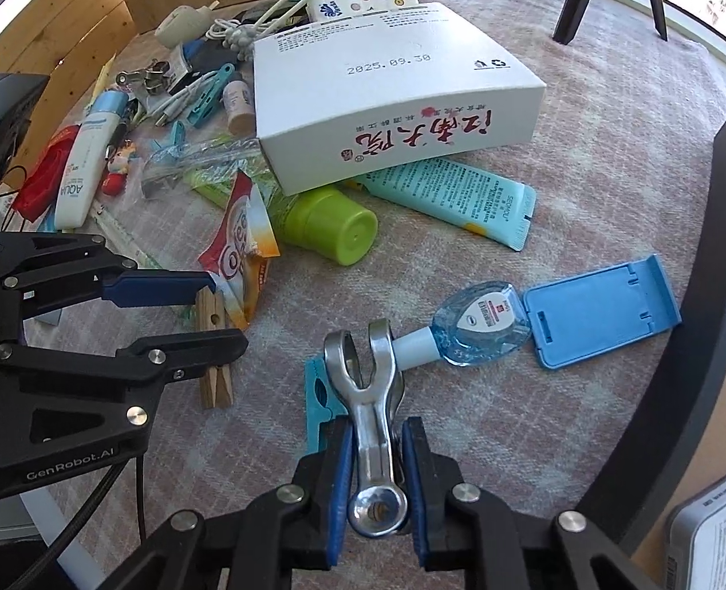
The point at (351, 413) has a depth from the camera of 4.4 inches.
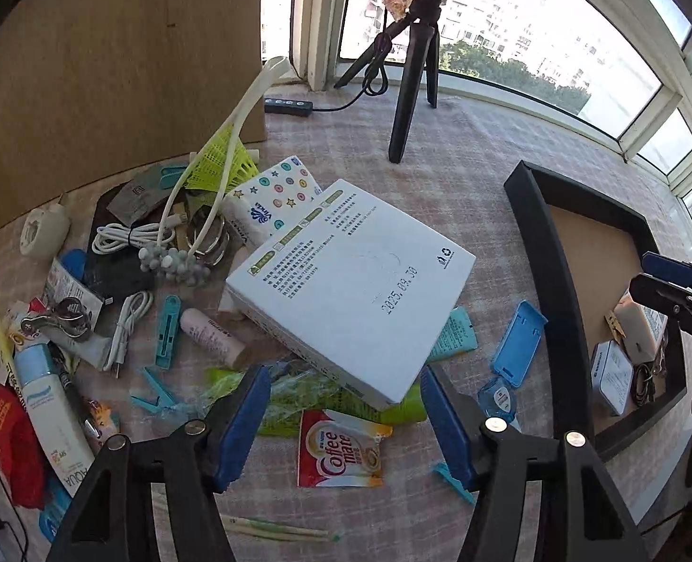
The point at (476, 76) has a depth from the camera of 15.0 inches.
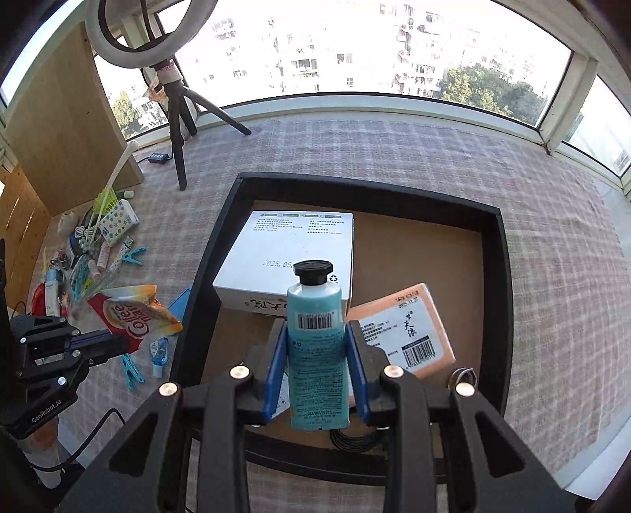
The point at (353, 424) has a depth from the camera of 8.2 inches.
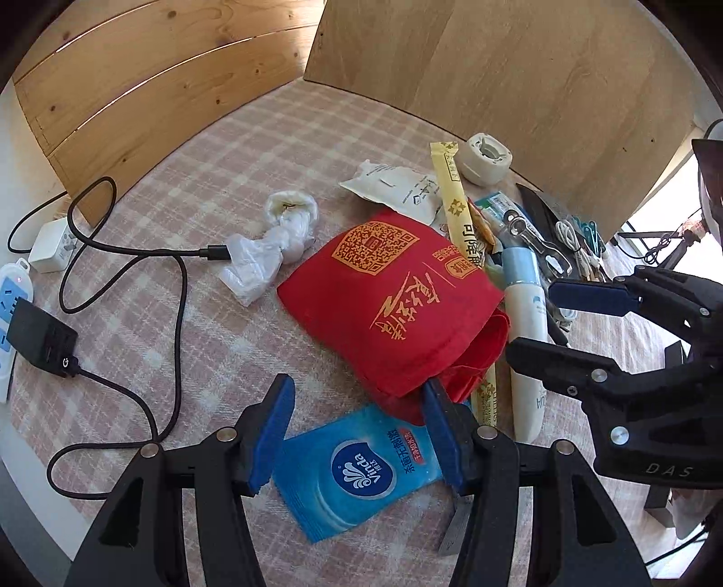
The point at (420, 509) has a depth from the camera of 5.3 inches.
